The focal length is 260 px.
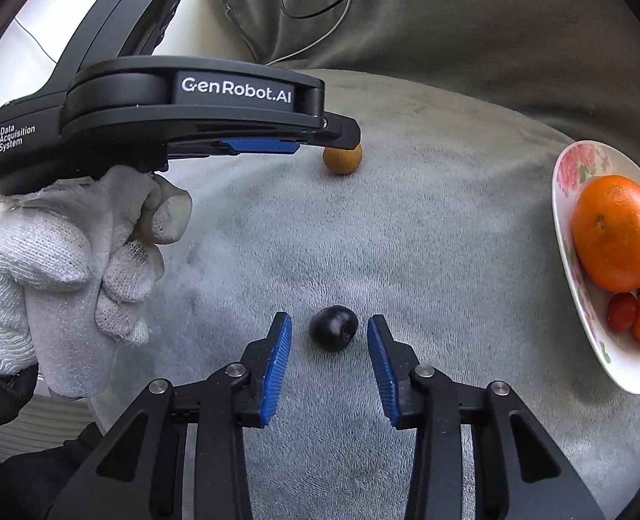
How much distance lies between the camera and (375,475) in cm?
9.7

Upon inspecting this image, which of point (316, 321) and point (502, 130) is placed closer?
point (316, 321)

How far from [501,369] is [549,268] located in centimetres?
6.9

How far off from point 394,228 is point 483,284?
0.204ft

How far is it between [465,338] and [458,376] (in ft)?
0.065

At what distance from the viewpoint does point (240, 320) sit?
0.506 feet

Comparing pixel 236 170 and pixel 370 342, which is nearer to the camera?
pixel 370 342

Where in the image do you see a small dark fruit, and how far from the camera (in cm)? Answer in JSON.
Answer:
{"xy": [333, 327], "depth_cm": 12.2}

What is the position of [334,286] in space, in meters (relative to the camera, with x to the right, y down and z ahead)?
(0.008, 0.015, 0.148)

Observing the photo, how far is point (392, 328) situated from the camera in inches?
5.12

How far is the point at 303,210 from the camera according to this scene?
17.5cm

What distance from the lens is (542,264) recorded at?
114mm

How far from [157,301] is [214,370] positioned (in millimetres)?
81

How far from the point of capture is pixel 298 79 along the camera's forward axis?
2.61 inches

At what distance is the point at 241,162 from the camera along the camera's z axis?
0.214m

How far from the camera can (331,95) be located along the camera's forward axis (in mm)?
215

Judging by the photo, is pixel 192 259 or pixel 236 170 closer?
pixel 192 259

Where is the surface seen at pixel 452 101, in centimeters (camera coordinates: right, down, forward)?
(11.6, -13.9, 17.7)

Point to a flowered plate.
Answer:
(585, 296)
